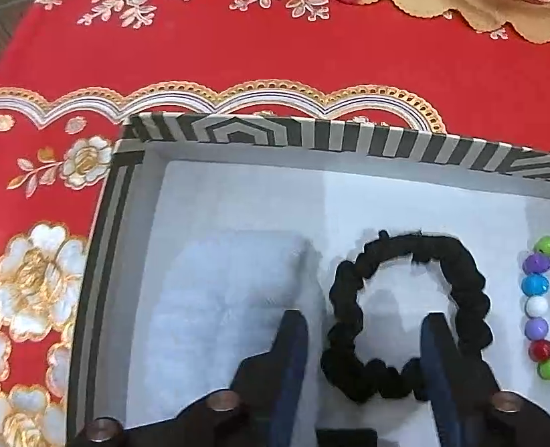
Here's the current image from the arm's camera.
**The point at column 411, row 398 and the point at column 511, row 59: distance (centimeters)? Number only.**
18.3

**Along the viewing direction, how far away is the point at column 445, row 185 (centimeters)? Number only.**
16.1

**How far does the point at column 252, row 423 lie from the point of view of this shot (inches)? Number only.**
3.0

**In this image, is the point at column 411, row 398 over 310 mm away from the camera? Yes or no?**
no

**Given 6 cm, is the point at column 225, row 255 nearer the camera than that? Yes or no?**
no

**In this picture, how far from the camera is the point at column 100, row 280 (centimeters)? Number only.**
13.9

